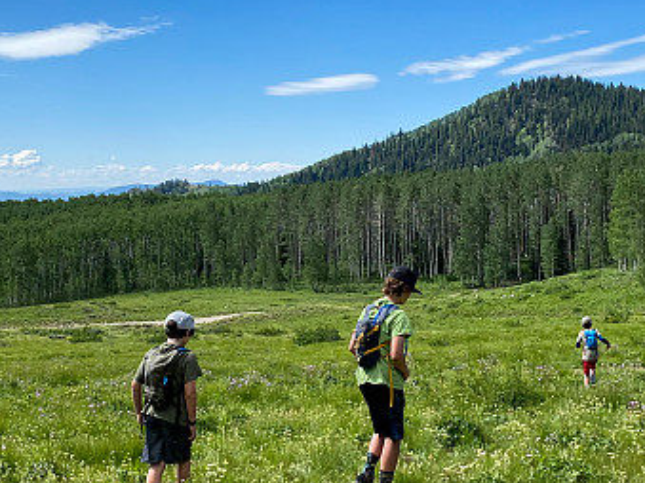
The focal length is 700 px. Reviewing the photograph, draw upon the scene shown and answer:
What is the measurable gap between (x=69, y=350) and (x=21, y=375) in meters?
18.6

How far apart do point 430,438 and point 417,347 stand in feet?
74.6

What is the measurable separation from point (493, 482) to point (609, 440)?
3.10 meters

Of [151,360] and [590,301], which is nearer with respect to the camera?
[151,360]

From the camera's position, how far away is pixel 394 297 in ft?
31.7

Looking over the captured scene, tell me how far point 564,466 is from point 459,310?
62.5 meters

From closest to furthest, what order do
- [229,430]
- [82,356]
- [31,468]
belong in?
[31,468] → [229,430] → [82,356]

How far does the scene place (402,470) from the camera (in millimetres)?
10457

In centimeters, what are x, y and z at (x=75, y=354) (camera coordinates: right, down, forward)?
(-1411, 667, 4419)

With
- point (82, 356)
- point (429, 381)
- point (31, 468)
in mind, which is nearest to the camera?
point (31, 468)

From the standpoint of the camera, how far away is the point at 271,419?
1532 cm

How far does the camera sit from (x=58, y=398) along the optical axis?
2072cm

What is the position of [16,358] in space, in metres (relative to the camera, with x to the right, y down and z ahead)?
(-16.65, 6.53, 42.43)

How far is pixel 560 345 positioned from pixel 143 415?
25142 millimetres

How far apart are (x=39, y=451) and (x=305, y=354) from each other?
23498mm

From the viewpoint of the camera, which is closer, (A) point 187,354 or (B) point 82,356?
(A) point 187,354

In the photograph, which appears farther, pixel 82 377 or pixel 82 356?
pixel 82 356

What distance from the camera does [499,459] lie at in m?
10.2

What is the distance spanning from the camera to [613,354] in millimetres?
25188

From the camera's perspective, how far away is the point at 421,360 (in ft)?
87.7

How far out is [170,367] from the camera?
9663 millimetres

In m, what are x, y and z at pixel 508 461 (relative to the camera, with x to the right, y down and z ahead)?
(2.82, 3.27, 10.15)

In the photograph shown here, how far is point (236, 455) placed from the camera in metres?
12.0
